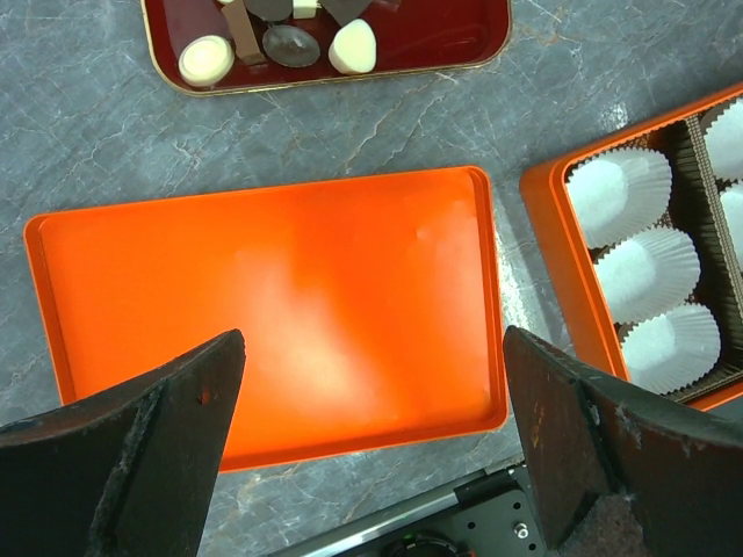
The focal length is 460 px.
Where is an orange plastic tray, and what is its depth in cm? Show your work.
Position in the image: (356, 283)
Edge pixels: (51, 352), (499, 299)
Apparent span = sqrt((499 - 51)^2 + (352 - 299)^2) = 451 px
True span: about 32.5 cm
Depth = focal length * true span / apparent span = 460 * 32.5 / 451 = 33.1 cm
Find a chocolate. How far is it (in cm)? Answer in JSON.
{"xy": [249, 52], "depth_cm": 29.2}
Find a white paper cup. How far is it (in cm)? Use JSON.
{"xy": [671, 348], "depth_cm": 35.3}
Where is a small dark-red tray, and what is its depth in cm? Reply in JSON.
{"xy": [430, 34], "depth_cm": 31.9}
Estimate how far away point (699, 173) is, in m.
0.305
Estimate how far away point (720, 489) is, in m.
0.056
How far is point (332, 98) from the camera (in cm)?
32.2
